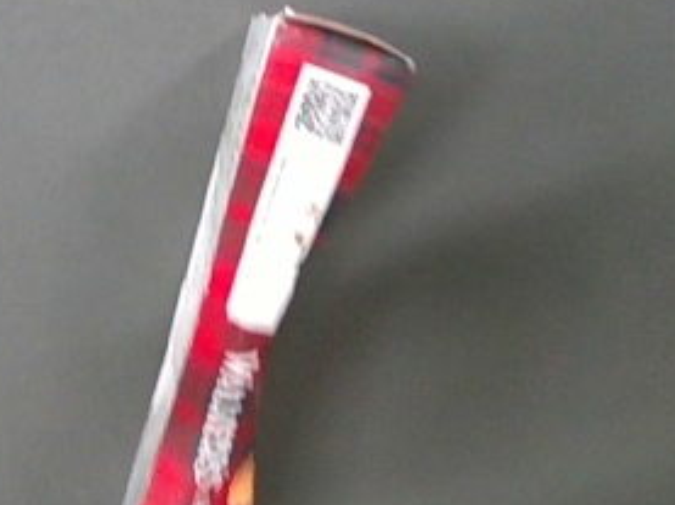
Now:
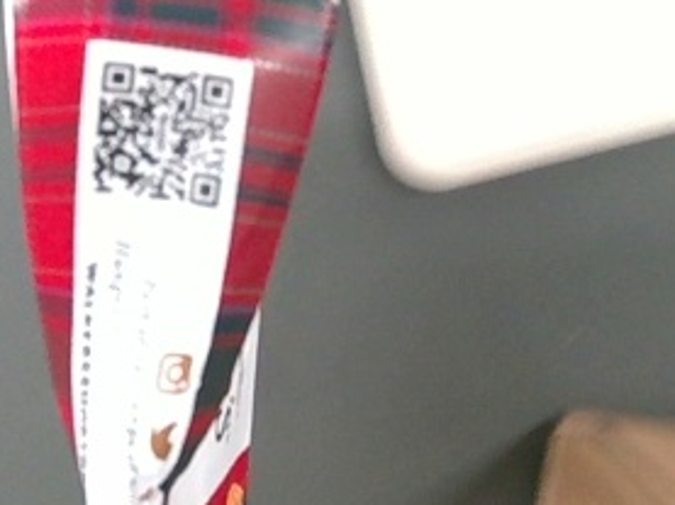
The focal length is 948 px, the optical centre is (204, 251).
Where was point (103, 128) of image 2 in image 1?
moved
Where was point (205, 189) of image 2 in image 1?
moved
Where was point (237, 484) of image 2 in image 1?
moved
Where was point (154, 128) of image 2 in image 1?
moved
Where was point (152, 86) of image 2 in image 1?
moved
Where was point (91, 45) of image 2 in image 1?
moved
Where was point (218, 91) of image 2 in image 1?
moved
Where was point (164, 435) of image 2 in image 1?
moved
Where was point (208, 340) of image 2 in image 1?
moved
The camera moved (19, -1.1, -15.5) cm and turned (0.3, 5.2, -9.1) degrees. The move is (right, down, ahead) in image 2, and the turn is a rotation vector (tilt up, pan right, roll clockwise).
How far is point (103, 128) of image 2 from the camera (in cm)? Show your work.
Match in image 1: it moved, so can't triangulate
Depth by eye ~ 11.2 cm
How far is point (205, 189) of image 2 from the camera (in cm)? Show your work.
Match in image 1: it moved, so can't triangulate
Depth by eye ~ 11.3 cm
